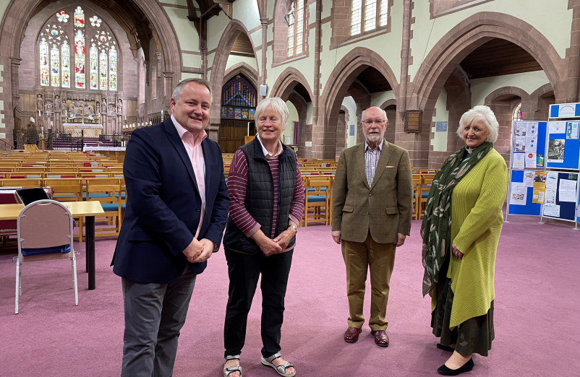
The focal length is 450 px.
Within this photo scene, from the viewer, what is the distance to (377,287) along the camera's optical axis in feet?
9.38

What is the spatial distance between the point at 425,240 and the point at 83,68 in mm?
32132

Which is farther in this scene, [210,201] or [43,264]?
[43,264]

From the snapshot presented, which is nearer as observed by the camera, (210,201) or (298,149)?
(210,201)

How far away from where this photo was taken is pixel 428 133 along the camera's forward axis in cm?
1050

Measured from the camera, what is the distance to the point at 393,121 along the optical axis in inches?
662

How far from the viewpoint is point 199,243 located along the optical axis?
72.4 inches

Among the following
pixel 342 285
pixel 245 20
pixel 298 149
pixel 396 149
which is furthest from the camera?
pixel 298 149

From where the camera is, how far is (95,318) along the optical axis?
321 cm

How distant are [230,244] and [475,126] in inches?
58.8

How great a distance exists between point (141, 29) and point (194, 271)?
86.4ft

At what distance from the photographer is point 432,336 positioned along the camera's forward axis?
303cm

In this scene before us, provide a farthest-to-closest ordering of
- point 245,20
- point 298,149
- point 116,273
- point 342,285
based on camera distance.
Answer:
point 298,149 > point 245,20 > point 342,285 > point 116,273

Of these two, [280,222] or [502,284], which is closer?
[280,222]

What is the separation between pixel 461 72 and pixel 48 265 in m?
11.6

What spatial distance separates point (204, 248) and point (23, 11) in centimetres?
2009

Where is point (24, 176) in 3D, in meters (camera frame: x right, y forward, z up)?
(-3.82, 6.50, 0.17)

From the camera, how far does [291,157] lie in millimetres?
2488

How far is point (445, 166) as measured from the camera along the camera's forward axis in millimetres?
2739

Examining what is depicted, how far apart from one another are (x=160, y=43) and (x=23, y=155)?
11961mm

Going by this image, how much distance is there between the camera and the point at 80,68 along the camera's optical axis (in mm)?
30031

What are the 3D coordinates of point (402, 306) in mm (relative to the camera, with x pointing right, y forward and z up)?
(895, 3567, -940)

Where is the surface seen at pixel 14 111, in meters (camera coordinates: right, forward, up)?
(-11.36, 18.62, 3.17)
